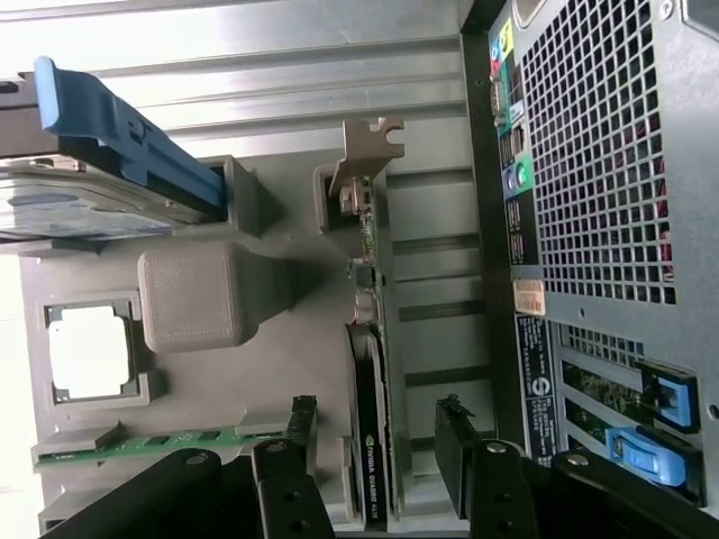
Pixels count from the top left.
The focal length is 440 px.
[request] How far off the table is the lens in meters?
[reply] 0.262
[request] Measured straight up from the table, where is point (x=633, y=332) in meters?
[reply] 0.121
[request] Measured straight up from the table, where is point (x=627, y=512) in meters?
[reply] 0.183
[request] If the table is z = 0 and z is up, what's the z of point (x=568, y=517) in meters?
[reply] 0.172
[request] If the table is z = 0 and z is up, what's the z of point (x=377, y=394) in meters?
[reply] 0.080
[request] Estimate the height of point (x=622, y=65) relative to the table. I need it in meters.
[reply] 0.130
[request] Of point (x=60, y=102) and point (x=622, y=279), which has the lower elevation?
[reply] point (x=622, y=279)
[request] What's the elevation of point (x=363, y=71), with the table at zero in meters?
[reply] 0.000
